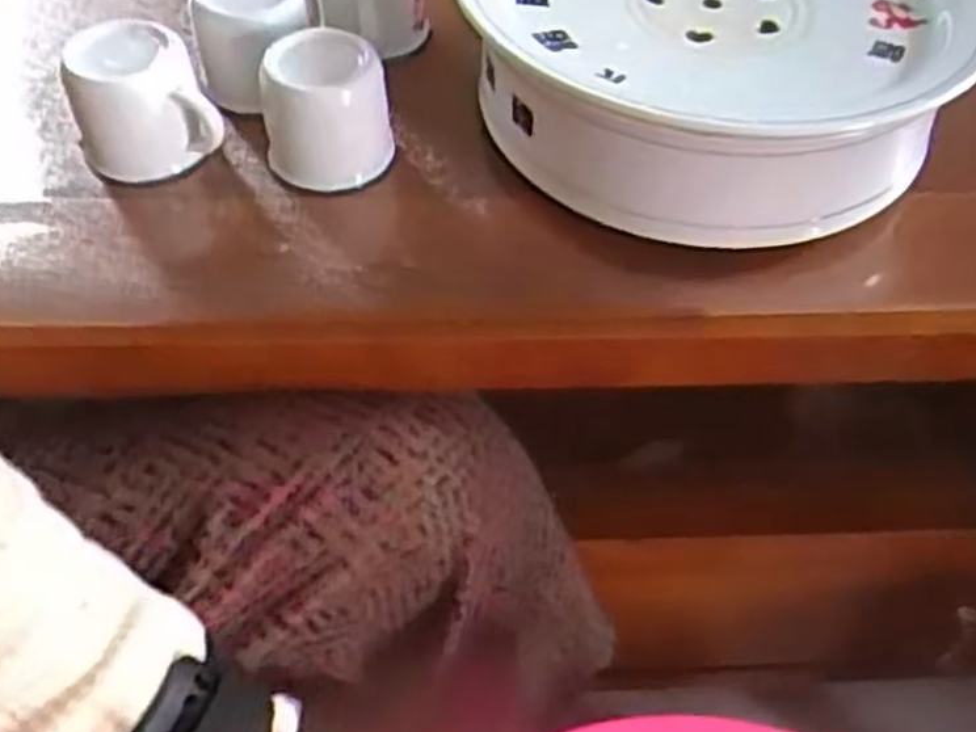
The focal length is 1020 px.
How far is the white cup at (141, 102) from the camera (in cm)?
44.1
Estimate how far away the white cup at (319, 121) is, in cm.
44.2
